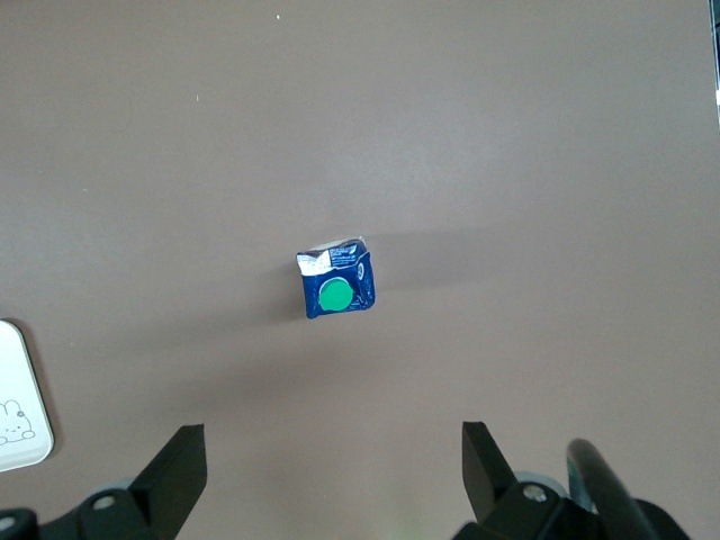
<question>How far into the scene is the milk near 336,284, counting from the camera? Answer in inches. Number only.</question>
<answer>17.0</answer>
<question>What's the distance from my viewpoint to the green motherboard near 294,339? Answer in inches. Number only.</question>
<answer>No green motherboard in view.</answer>
